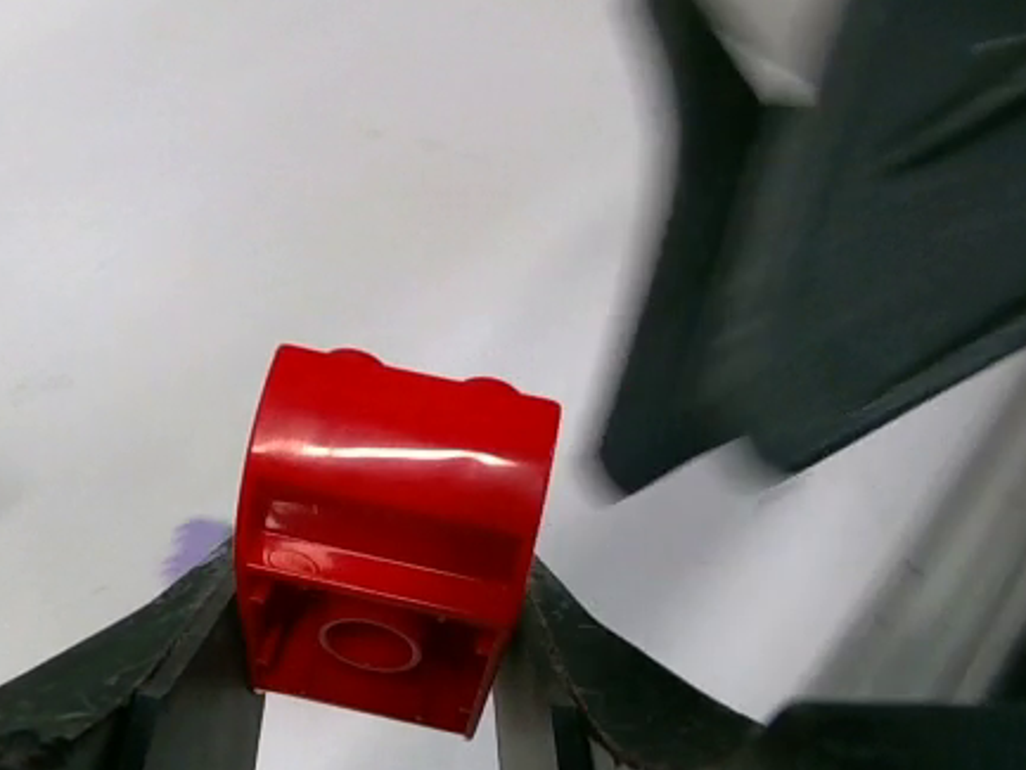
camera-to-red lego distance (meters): 0.10
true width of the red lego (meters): 0.03
